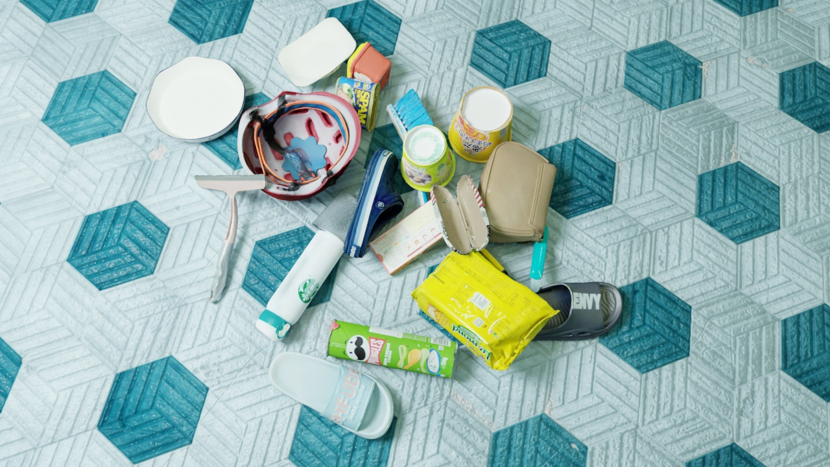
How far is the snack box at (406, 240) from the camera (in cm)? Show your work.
Edges: (379, 260), (438, 218)
Actual span ≈ 14.2 cm
Span in the image = √((438 - 379)² + (260 - 218)²) = 72 px
Focal length ≈ 600 px
Distance = focal length · actual span / span in the image = 600 · 14.2 / 72 = 118.3 cm
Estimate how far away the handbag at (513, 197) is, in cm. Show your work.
Edges: (516, 141), (516, 242)
Actual span ≈ 20.2 cm
Span in the image = 242 - 141 = 101 px
Distance = focal length · actual span / span in the image = 600 · 20.2 / 101 = 120.0 cm
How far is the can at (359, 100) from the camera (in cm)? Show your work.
Edges: (377, 83), (367, 130)
Actual span ≈ 10.2 cm
Span in the image = √((377 - 367)² + (130 - 83)²) = 48 px
Distance = focal length · actual span / span in the image = 600 · 10.2 / 48 = 127.5 cm
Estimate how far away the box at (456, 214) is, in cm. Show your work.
Edges: (460, 177), (483, 249)
Actual span ≈ 14.2 cm
Span in the image = √((483 - 460)² + (249 - 177)²) = 76 px
Distance = focal length · actual span / span in the image = 600 · 14.2 / 76 = 112.1 cm
